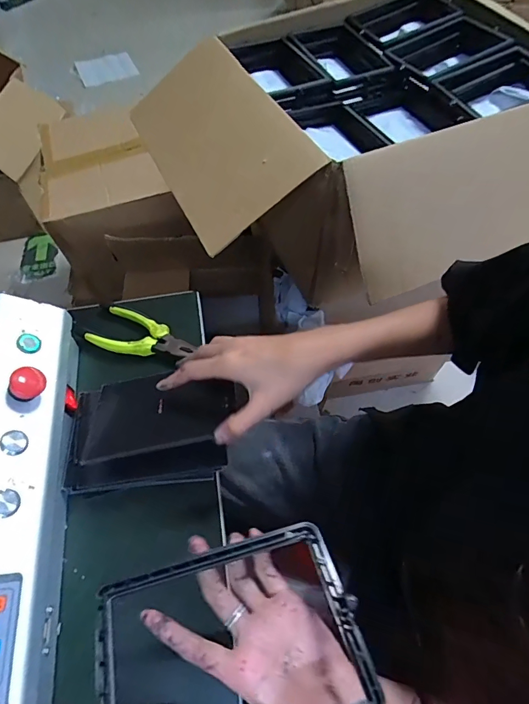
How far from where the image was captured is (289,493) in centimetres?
53.8

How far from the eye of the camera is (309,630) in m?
0.301

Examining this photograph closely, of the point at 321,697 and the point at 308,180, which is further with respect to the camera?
the point at 308,180

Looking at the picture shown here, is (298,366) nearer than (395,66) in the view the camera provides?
Yes

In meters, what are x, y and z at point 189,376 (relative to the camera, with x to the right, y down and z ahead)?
(-0.071, 0.022, 0.375)

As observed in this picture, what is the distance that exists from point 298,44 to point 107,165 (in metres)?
0.573

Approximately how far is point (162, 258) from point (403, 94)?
1.867 ft

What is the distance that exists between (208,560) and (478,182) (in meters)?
0.573

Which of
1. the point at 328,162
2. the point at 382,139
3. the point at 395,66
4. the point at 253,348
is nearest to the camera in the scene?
the point at 253,348

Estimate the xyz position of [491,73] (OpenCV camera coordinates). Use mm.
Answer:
(327, -403, 579)

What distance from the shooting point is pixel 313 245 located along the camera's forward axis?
1.989 feet

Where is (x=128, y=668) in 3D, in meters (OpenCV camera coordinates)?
(-0.116, 0.269, 0.344)

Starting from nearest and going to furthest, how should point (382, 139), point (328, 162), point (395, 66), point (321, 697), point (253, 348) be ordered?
1. point (321, 697)
2. point (253, 348)
3. point (328, 162)
4. point (382, 139)
5. point (395, 66)

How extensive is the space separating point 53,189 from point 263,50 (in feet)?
1.949

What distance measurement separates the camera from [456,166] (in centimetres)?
53.6

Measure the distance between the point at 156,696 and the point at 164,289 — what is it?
828 mm

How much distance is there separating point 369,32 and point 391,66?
0.110 m

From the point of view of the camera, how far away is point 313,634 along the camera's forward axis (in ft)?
0.988

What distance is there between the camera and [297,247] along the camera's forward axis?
625mm

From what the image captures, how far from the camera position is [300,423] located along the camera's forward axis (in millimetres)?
590

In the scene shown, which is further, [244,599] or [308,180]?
[308,180]

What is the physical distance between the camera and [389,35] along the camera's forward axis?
27.97 inches

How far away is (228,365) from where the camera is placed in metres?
0.363
